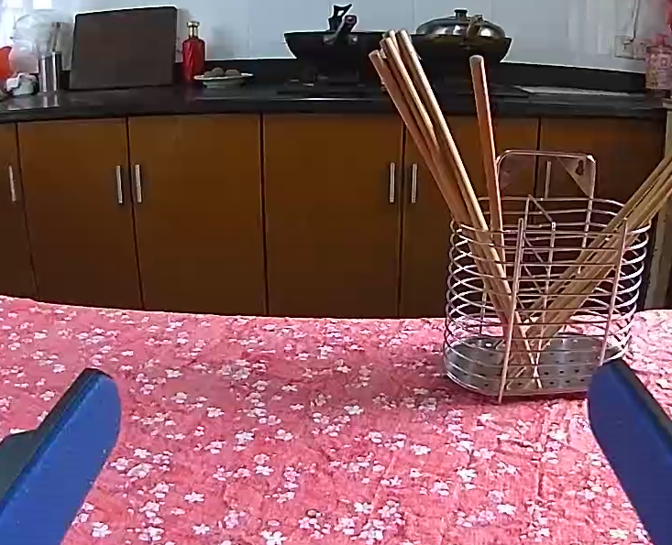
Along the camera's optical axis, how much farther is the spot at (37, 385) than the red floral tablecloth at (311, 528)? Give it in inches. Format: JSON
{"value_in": 4.4}
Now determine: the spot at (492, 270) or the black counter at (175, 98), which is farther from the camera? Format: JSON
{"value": "black counter at (175, 98)"}
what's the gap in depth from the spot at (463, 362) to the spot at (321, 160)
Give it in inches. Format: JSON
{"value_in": 41.3}
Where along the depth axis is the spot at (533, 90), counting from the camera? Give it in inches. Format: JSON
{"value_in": 73.2}
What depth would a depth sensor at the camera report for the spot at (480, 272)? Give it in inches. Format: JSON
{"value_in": 14.8}
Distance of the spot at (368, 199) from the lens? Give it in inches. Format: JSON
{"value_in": 59.3}
